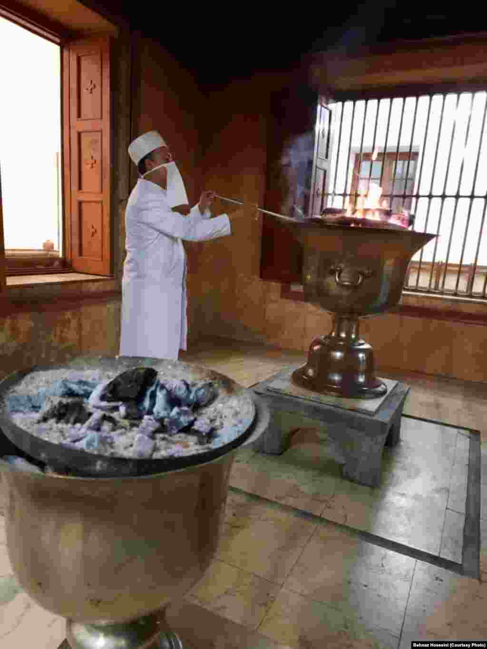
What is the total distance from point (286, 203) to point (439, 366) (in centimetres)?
219

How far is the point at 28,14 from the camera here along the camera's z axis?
320 centimetres

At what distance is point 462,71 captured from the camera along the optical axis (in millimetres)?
3777

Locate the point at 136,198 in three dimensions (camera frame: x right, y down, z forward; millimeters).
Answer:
(-643, -762, 2604)

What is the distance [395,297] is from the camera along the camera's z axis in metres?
2.29

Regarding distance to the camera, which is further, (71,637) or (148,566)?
(71,637)

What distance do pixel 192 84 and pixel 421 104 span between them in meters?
2.75

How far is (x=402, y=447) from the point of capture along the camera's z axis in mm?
2559

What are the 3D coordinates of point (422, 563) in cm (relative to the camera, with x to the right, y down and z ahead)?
(66, 89, 161)

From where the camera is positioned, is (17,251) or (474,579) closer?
(474,579)

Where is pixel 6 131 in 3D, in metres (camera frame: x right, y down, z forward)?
(-2.30, -1.88, 4.20)

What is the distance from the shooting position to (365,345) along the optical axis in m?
2.42

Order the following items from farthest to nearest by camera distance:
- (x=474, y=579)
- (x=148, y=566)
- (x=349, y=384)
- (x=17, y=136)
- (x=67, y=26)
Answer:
(x=17, y=136)
(x=67, y=26)
(x=349, y=384)
(x=474, y=579)
(x=148, y=566)

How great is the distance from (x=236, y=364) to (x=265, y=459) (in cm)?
177

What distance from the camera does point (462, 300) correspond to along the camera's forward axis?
13.2 ft

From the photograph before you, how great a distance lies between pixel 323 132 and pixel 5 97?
3.11m

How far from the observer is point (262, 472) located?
2205 millimetres

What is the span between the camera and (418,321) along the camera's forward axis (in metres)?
4.19

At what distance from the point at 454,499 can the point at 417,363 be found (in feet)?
7.63

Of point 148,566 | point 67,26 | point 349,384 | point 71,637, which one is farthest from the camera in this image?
point 67,26

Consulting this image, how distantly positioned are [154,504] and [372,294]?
1.66 meters

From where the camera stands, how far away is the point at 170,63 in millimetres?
4094

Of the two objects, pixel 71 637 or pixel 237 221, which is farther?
pixel 237 221
